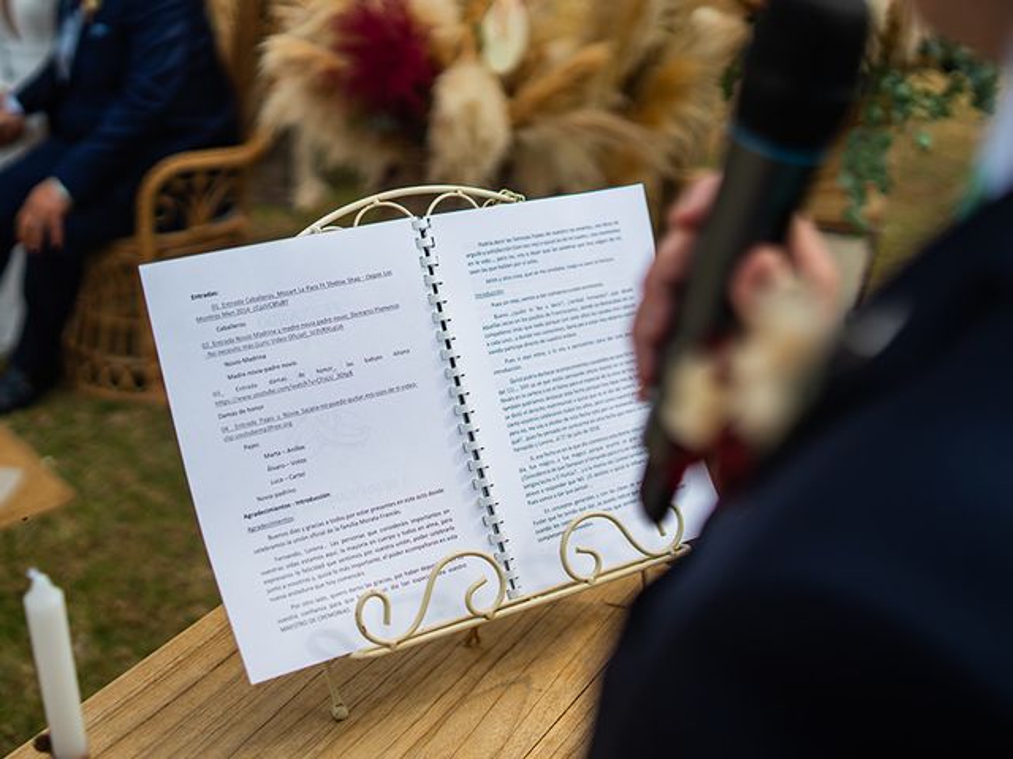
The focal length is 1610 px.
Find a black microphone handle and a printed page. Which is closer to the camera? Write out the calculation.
Black microphone handle: pixel (708, 282), depth ≈ 71.2 cm
Printed page: pixel (315, 435), depth ≈ 109.8 cm
Compare the depths: 71.2 < 109.8
Answer: black microphone handle
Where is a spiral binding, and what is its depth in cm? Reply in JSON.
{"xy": [462, 407], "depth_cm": 114.9}
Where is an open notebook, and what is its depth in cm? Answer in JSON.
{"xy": [407, 410], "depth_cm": 113.4}
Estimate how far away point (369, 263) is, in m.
1.131
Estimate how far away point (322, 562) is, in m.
1.089
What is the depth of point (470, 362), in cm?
115.8
